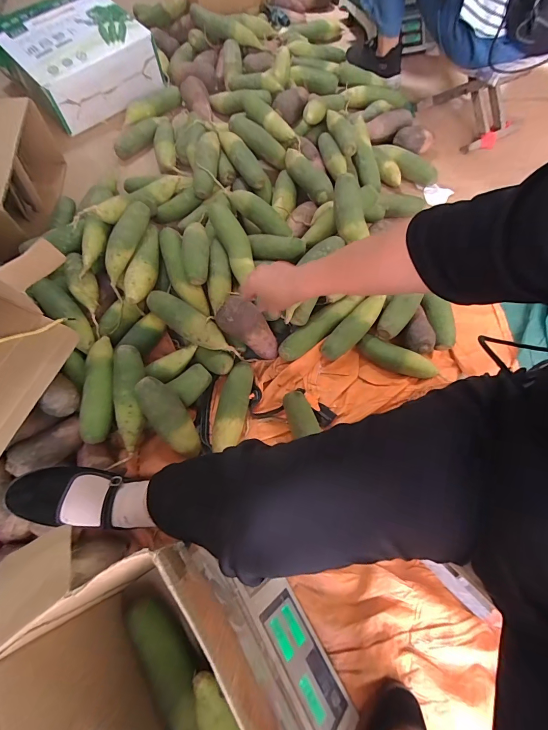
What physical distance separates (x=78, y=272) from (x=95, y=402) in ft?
0.943

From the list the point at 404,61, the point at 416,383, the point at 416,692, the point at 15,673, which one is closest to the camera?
the point at 15,673

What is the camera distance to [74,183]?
101.7 centimetres

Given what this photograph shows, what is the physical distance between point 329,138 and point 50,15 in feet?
3.029

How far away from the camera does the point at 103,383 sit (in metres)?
0.632

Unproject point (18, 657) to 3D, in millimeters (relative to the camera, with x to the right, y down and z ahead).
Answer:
(-205, 235, 270)

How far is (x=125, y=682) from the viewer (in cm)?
37.5

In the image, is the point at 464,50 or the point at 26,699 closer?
the point at 26,699

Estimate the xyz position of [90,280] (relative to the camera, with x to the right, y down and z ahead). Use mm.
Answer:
(-383, -177, 702)

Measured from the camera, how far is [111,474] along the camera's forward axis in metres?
0.564

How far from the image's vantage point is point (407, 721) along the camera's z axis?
481mm

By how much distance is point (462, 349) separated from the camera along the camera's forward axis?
30.32 inches

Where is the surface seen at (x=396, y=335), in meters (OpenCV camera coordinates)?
(0.268, -0.065, 0.735)

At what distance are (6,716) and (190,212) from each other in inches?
36.67

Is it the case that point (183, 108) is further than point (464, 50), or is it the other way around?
point (183, 108)

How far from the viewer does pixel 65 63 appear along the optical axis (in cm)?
92.6

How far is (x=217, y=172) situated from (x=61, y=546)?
853 mm

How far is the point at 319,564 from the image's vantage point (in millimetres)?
275

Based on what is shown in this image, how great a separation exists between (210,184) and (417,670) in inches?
42.39

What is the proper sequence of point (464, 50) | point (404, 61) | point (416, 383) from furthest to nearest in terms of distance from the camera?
point (404, 61) > point (464, 50) > point (416, 383)

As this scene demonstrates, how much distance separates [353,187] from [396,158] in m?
0.386

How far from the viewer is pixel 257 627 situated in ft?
1.629

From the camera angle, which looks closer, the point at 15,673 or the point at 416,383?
the point at 15,673
